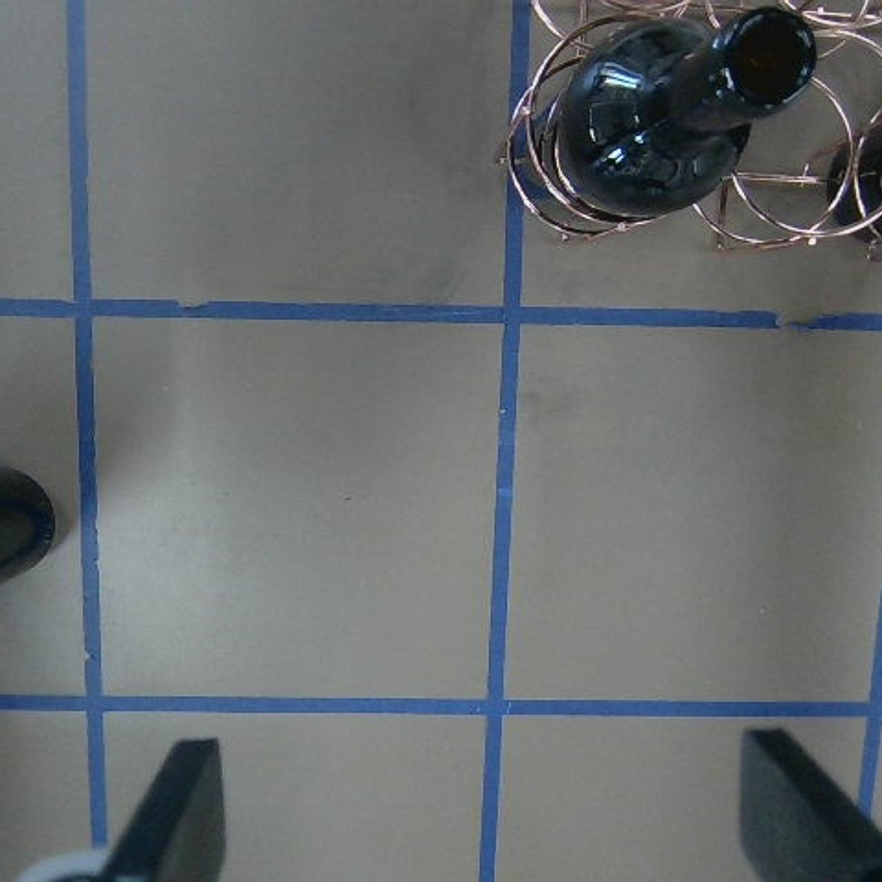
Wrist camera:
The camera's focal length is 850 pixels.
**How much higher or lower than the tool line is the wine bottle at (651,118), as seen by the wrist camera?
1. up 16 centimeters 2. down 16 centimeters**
1

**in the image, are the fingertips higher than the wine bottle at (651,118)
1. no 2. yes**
1

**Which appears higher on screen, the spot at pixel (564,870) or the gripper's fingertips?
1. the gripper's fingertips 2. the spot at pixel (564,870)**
1

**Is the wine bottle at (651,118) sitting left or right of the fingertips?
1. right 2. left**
1

